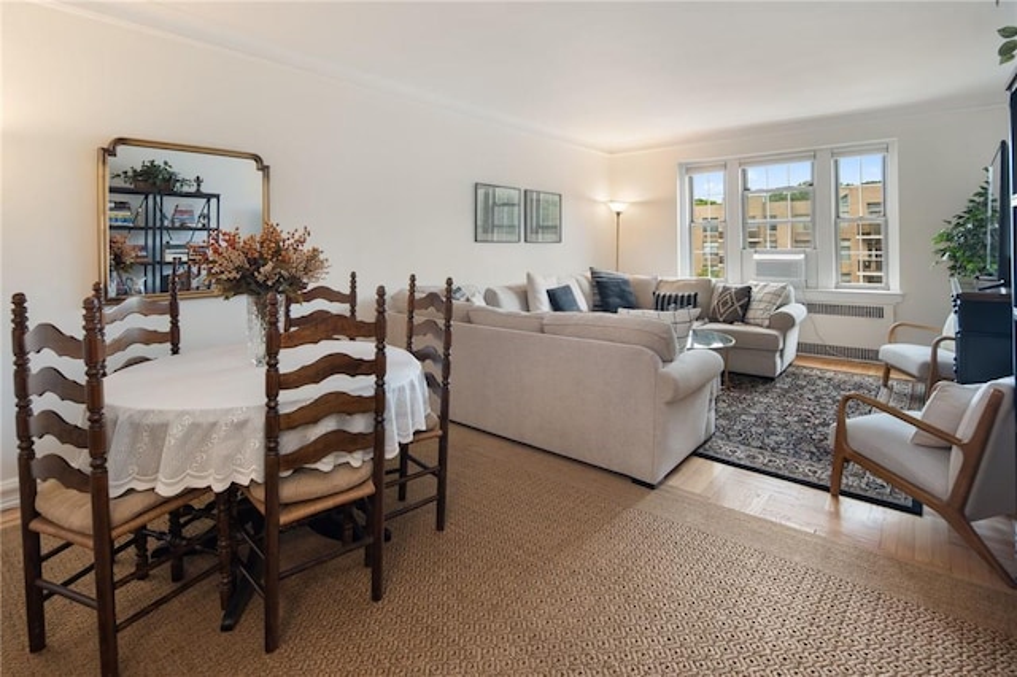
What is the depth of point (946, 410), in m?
2.11
